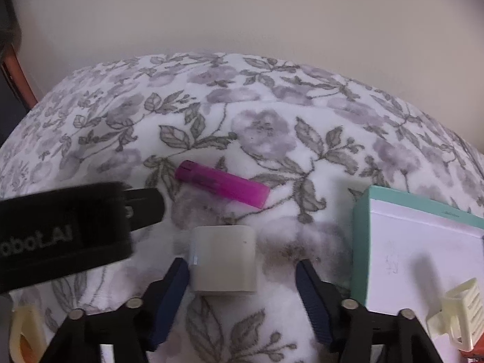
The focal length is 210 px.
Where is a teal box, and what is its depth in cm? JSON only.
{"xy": [360, 238], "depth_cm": 13.1}
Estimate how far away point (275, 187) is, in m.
0.17
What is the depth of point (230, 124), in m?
0.21
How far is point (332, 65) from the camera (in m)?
0.27
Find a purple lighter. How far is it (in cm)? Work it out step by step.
Pixel: (221, 188)
Edges: (218, 196), (225, 172)
Span in pixels = sqrt((225 - 218)^2 + (196 - 172)^2) = 25 px
Physical span ≈ 2.0 cm
Depth = focal length * physical span / span in pixels = 210 * 2.0 / 25 = 16.8 cm
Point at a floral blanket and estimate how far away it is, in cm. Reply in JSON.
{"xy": [236, 335], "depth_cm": 12.2}
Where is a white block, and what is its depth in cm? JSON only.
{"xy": [223, 261], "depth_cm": 12.2}
